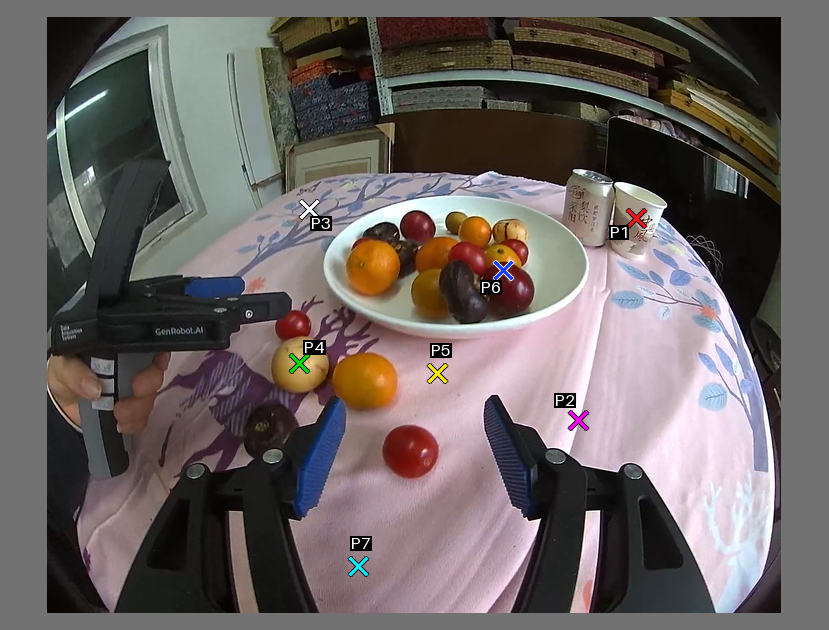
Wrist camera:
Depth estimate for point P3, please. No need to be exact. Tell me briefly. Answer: The camera is separated from point P3 by 47 centimeters.
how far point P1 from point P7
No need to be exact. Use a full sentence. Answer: Measured point to point, point P1 and point P7 are 40 centimeters apart.
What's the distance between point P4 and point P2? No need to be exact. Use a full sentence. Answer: The distance of point P4 from point P2 is about 19 centimeters.
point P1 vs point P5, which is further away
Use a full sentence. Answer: Seen from the camera, of point P1 and point P5 the further one is point P1.
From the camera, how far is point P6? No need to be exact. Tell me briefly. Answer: Point P6 lies at roughly 19 centimeters from the camera.
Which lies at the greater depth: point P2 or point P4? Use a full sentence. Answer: Of point P2 and point P4, the one farther from the camera is point P4.
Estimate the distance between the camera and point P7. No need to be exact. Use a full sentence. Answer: Relative to the camera, point P7 sits at a depth of 11 centimeters.
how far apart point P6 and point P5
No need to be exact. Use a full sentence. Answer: The distance from point P6 to point P5 is 9 centimeters.
